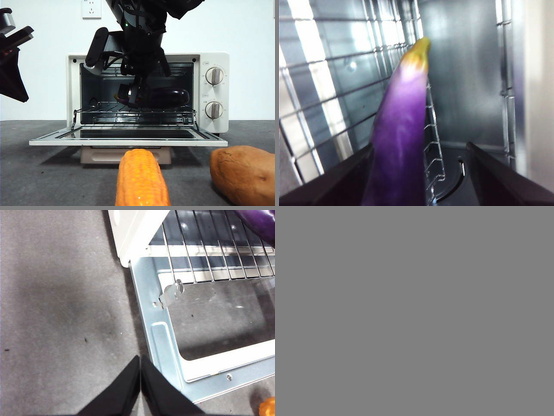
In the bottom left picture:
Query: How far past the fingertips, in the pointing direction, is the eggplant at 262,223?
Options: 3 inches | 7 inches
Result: 7 inches
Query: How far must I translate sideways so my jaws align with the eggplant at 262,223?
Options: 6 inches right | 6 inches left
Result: 6 inches right
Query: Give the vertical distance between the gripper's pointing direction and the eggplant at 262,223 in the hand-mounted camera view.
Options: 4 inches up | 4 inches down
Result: 4 inches up
